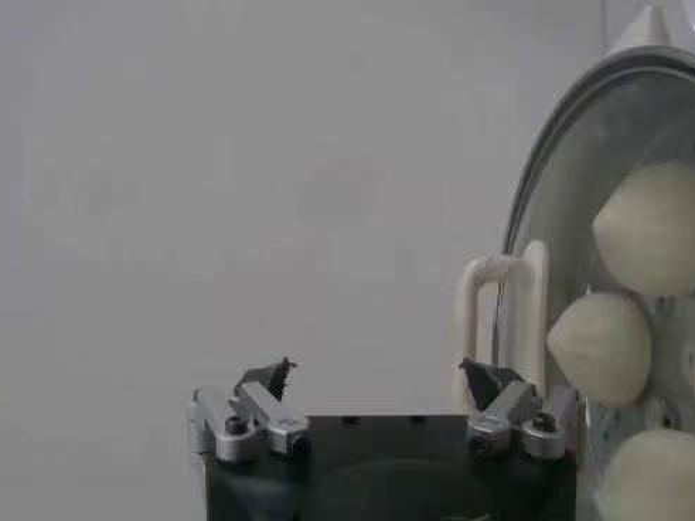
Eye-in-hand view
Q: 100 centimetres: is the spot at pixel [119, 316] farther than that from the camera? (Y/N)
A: N
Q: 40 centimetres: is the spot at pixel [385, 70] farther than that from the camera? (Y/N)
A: Y
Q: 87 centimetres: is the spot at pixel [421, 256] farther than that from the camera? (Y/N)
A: N
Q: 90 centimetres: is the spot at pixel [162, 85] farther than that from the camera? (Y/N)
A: N
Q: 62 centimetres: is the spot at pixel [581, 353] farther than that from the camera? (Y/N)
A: N
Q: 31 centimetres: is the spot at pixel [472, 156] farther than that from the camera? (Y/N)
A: Y
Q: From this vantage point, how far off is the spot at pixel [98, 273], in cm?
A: 63.1
